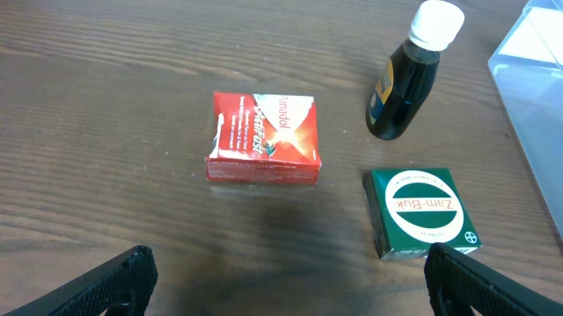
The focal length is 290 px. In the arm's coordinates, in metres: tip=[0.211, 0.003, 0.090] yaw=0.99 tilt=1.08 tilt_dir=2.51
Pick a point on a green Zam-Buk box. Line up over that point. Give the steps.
Green Zam-Buk box: pixel (419, 214)
Where the gripper would land: (265, 308)
Gap right in the picture ≈ 0.103 m
Gap up in the picture ≈ 0.056 m
Picture right, in the arm's axes = (cos(yaw), sin(yaw)) = (cos(0.99), sin(0.99)) = (0.549, 0.836)
Picture up, in the arm's axes = (-sin(yaw), cos(yaw)) = (-0.836, 0.549)
Move = gap right * picture right + gap up * picture up = 0.103 * (0.549, 0.836) + 0.056 * (-0.836, 0.549) = (0.010, 0.117) m
Target = tip + move = (0.211, 0.003) + (0.010, 0.117) = (0.221, 0.120) m
Distance to move = sqrt(0.010^2 + 0.117^2) = 0.117 m
Lined up before moving (within 0.02 m)? 0.117 >= 0.02, so no
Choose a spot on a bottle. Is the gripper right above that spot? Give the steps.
Bottle: pixel (403, 87)
Where the gripper would land: (265, 308)
Gap right in the picture ≈ 0.098 m
Gap up in the picture ≈ 0.147 m
Picture right, in the arm's axes = (cos(yaw), sin(yaw)) = (cos(0.99), sin(0.99)) = (0.549, 0.836)
Picture up, in the arm's axes = (-sin(yaw), cos(yaw)) = (-0.836, 0.549)
Move = gap right * picture right + gap up * picture up = 0.098 * (0.549, 0.836) + 0.147 * (-0.836, 0.549) = (-0.069, 0.163) m
Target = tip + move = (0.211, 0.003) + (-0.069, 0.163) = (0.142, 0.166) m
Distance to move = sqrt((-0.069)^2 + 0.163^2) = 0.177 m
Lined up (within 0.02 m)? 0.177 >= 0.02, so no
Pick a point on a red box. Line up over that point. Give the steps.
Red box: pixel (265, 152)
Where the gripper would land: (265, 308)
Gap right in the picture ≈ -0.006 m
Gap up in the picture ≈ 0.098 m
Picture right, in the arm's axes = (cos(yaw), sin(yaw)) = (cos(0.99), sin(0.99)) = (0.549, 0.836)
Picture up, in the arm's axes = (-sin(yaw), cos(yaw)) = (-0.836, 0.549)
Move = gap right * picture right + gap up * picture up = -0.006 * (0.549, 0.836) + 0.098 * (-0.836, 0.549) = (-0.085, 0.049) m
Target = tip + move = (0.211, 0.003) + (-0.085, 0.049) = (0.126, 0.052) m
Distance to move = sqrt((-0.085)^2 + 0.049^2) = 0.098 m
Lined up before moving (within 0.02 m)? 0.098 >= 0.02, so no
